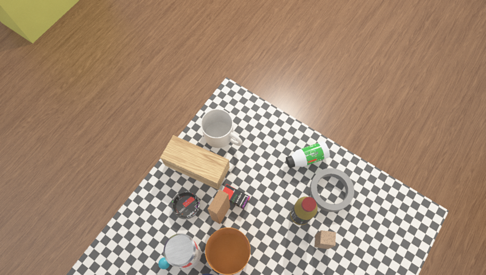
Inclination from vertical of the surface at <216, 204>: 90°
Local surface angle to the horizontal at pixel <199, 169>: 0°
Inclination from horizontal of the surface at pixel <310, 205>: 0°
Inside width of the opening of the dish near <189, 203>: 0.06 metres
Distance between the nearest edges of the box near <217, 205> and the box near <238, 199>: 0.01 metres
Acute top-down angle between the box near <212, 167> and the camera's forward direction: 66°
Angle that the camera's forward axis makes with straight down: 22°
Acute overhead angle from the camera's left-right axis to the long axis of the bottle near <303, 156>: 20°
